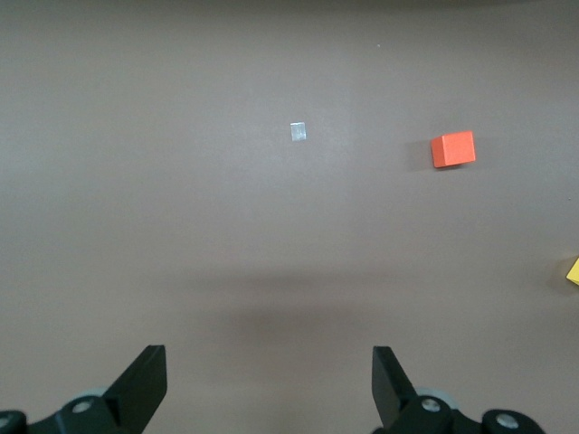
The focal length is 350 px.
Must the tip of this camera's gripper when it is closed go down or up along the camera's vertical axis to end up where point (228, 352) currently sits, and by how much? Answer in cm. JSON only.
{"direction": "down", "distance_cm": 17.4}

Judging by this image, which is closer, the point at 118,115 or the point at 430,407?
the point at 430,407

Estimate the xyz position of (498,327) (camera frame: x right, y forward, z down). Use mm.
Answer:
(372, 625, 192)

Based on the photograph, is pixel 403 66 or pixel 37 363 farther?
pixel 37 363

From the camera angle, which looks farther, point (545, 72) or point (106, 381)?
point (106, 381)

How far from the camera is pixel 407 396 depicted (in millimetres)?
112

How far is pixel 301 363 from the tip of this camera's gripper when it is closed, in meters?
0.506

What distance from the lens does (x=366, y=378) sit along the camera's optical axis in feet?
2.075

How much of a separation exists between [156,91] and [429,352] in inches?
26.08

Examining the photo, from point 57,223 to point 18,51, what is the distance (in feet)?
0.971

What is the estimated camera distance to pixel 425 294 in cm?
62.1

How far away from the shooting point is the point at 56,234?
0.612 meters

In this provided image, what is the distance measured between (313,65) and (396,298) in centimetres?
42.9

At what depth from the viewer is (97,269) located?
0.617 m

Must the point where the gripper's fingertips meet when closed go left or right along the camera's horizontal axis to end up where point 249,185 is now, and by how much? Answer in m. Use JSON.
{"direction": "left", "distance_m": 0.064}

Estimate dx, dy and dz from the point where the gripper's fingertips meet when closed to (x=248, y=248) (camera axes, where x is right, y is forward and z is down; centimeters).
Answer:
(-6.7, 45.0, -1.5)

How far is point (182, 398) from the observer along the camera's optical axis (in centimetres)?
63.6

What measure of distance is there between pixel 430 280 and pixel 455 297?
5.5cm

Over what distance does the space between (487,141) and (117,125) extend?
2.086 feet

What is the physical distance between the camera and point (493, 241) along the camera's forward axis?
2.011 feet

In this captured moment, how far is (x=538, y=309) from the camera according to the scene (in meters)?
0.623

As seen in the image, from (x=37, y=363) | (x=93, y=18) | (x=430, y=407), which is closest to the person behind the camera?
(x=430, y=407)

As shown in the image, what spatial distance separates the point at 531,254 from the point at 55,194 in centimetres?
84.3

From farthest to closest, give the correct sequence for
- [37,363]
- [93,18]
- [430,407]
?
1. [37,363]
2. [93,18]
3. [430,407]

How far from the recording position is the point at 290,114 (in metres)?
0.595

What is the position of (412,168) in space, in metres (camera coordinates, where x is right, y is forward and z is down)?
(0.208, 0.603, -0.090)

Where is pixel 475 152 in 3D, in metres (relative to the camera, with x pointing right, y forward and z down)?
(0.315, 0.600, -0.118)
